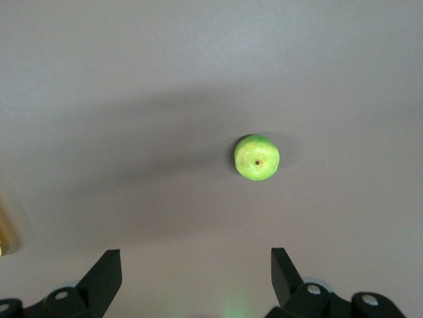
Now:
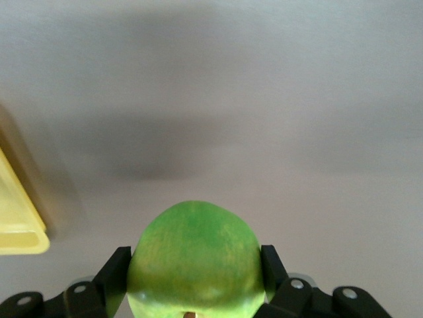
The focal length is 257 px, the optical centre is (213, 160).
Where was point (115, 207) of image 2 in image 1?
[52, 213]
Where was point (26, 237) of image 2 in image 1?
out of view
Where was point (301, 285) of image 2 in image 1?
on the gripper
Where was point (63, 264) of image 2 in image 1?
[18, 276]
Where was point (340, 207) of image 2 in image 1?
[213, 189]
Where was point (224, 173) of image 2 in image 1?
[122, 175]
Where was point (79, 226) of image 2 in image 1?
[27, 236]
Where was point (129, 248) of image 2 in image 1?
on the gripper
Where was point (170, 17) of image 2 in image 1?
[63, 78]
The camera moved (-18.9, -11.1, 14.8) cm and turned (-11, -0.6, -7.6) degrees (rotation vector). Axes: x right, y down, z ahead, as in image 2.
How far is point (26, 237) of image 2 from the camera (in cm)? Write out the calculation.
In image 1: out of view, so can't triangulate
Estimated depth ≈ 43.7 cm
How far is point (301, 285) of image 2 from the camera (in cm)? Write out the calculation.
In image 1: it moves with the camera, so can't triangulate
Estimated depth ≈ 10.6 cm
